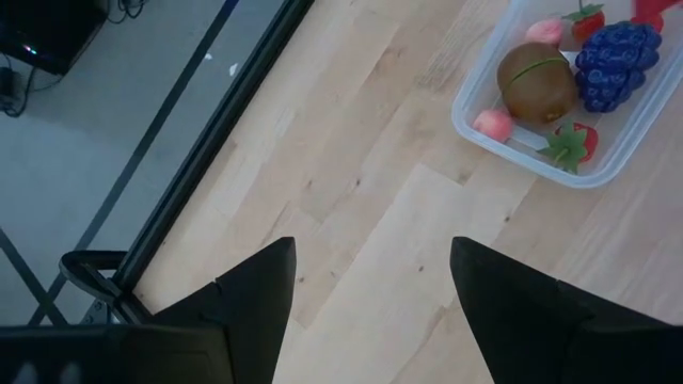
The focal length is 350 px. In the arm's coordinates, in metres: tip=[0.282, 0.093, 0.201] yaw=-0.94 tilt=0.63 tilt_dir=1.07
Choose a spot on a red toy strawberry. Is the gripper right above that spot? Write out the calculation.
Red toy strawberry: at (587, 19)
Spot straight below the gripper: (428, 263)
Error right in the image ≈ 0.138 m
Error up in the image ≈ 0.189 m
Image right, in the arm's axes = (cos(yaw), sin(yaw)) = (cos(-0.94), sin(-0.94)) = (0.590, -0.808)
Image up, in the arm's axes = (-sin(yaw), cos(yaw)) = (0.808, 0.590)
Move = error right * image right + error up * image up = 0.138 * (0.590, -0.808) + 0.189 * (0.808, 0.590) = (0.234, 0.000) m
New position = tip + move = (0.282, 0.093) + (0.234, 0.000) = (0.516, 0.093) m
Length of the move = sqrt(0.234^2 + 0.000^2) = 0.234 m
Lined up (within 0.02 m)? 0.234 >= 0.02, so no
